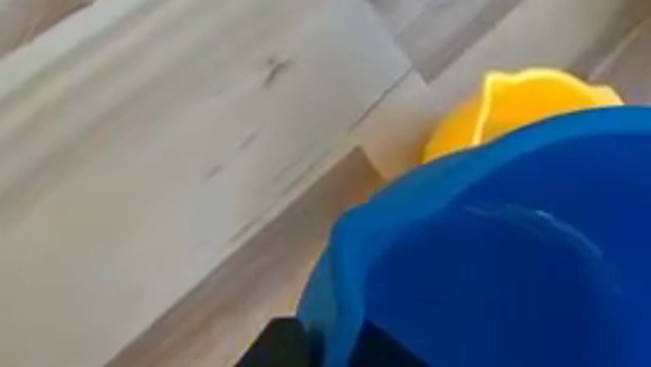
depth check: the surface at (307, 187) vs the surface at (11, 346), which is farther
The surface at (307, 187).
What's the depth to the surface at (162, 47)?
250 mm.
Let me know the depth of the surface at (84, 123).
232 mm.
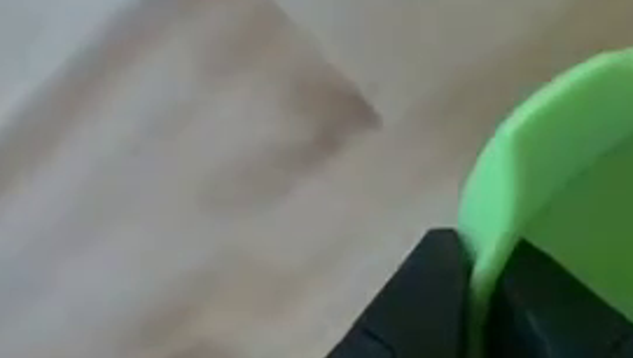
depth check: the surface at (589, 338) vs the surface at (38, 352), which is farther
The surface at (38, 352).
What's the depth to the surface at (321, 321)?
154 mm.
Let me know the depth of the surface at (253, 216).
146 mm.
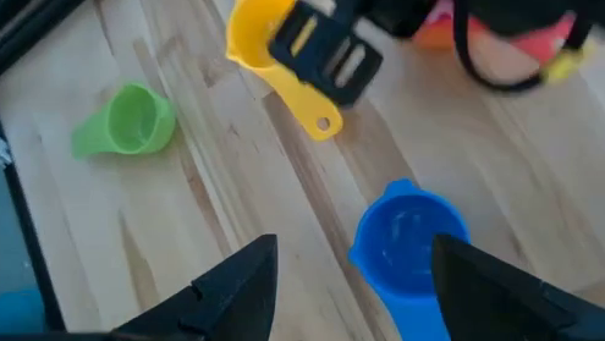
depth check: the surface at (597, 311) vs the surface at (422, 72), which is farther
The surface at (422, 72).
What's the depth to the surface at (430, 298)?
254 mm.
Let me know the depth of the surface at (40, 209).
466 mm.
